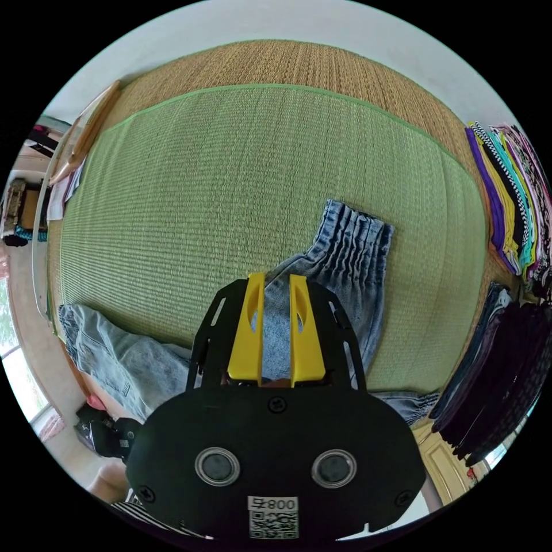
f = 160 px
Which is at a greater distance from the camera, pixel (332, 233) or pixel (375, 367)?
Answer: pixel (375, 367)
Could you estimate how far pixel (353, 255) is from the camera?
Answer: about 254 mm
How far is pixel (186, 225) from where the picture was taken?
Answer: about 267 mm
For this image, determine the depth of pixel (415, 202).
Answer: about 238 mm
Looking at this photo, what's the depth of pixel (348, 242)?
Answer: about 250 mm
